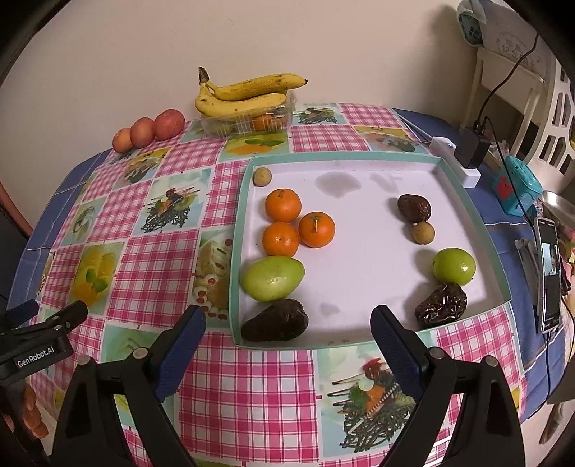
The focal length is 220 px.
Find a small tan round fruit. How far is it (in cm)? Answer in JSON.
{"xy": [262, 176], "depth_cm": 27.1}
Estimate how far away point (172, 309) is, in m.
0.204
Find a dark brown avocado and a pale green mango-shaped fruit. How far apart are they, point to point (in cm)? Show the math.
Dark brown avocado: at (275, 321), depth ≈ 16.5 cm
Pale green mango-shaped fruit: at (271, 277), depth ≈ 18.1 cm
Difference across the image ≈ 3.3 cm
Depth difference = 18.1 - 16.5 = 1.6 cm
Distance = sqrt(difference across the image^2 + depth difference^2) = sqrt(3.3^2 + 1.6^2) = 3.7 cm
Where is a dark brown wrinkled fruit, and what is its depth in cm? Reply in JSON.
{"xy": [413, 208], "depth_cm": 21.7}
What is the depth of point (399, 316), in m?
0.181
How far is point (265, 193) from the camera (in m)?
0.276
